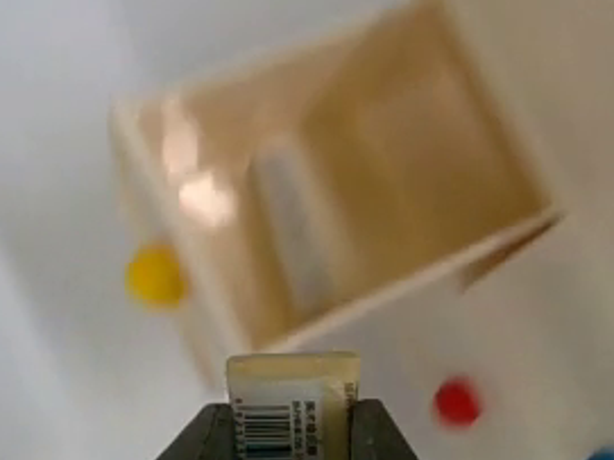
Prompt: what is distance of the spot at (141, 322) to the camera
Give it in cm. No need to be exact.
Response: 36 cm from the camera.

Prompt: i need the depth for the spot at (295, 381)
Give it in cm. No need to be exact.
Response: About 14 cm.

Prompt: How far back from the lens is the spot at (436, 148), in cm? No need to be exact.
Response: It's about 30 cm away.

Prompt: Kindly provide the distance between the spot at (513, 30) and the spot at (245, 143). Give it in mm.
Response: It comes to 87 mm.

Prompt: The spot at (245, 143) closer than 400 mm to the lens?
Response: yes

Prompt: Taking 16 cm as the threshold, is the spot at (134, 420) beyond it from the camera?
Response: yes

